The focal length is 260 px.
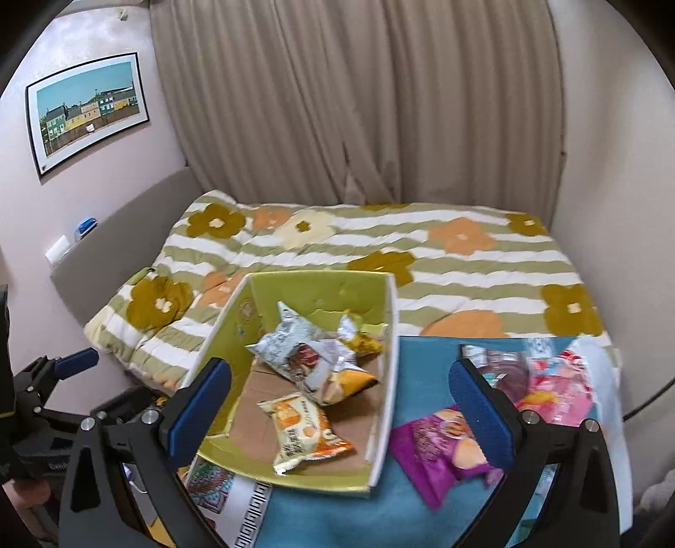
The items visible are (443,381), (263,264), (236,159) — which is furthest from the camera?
(236,159)

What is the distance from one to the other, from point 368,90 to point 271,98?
1.598 feet

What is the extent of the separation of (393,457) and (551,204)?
1.402 m

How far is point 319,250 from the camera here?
0.989 m

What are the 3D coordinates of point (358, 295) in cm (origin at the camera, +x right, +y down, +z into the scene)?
(3.4, 1.2, 41.4)

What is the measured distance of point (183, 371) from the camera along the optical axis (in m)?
0.620

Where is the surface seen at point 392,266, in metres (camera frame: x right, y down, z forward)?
(0.180, -0.071, 0.845)

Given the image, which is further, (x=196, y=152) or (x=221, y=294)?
(x=196, y=152)

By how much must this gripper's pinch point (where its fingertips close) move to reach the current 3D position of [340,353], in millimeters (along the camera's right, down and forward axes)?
(2, 40, 170)

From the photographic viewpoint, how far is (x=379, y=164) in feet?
3.804

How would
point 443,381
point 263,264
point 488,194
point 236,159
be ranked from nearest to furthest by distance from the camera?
point 443,381 → point 263,264 → point 488,194 → point 236,159

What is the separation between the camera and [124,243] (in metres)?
0.862

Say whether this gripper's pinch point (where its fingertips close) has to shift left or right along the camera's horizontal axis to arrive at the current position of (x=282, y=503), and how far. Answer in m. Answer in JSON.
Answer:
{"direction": "left", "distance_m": 0.072}

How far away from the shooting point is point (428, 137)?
102.1 centimetres

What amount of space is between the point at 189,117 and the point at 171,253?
2.789ft

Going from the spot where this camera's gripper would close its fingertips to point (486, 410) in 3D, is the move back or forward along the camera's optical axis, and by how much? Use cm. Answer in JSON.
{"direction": "back", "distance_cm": 5.5}

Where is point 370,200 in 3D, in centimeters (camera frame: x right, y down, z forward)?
(16.6, -44.5, 126.7)

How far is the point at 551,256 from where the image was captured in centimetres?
74.3

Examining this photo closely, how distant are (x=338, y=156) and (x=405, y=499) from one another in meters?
1.308

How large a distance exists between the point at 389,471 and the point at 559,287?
0.804 m

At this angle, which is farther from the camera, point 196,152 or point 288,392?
point 196,152

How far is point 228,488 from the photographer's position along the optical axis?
10.14 inches

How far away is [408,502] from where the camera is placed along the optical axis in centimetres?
22.9

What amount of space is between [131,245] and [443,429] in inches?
50.98

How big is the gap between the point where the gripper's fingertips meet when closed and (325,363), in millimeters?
159

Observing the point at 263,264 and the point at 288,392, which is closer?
the point at 288,392

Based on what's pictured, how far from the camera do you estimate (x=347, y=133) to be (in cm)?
105.1
